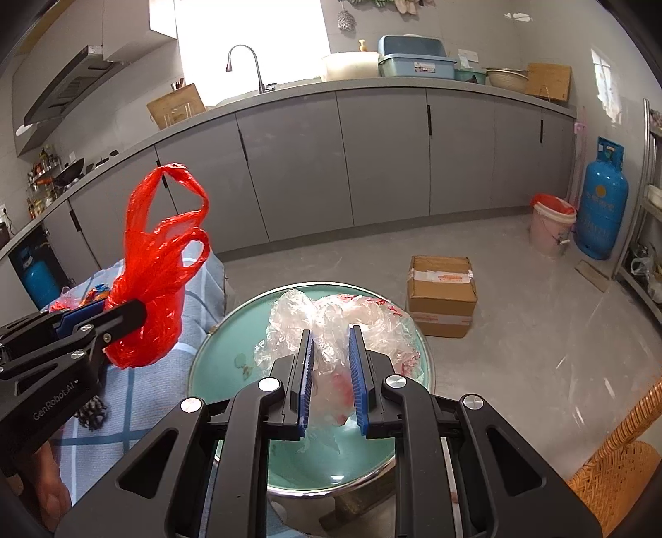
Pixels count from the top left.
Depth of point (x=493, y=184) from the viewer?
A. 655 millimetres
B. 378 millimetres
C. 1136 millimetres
C
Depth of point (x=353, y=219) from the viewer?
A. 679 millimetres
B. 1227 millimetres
B
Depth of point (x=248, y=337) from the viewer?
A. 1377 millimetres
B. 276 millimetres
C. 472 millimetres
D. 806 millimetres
B
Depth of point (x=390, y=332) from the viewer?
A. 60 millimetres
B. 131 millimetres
B
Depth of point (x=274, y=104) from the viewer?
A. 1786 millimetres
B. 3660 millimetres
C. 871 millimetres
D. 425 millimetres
C
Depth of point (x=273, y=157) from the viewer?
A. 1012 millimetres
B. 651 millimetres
A
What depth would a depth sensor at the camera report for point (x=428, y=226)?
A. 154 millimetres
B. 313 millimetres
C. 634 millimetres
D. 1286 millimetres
D
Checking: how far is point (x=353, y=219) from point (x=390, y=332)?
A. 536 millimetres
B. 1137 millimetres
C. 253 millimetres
B
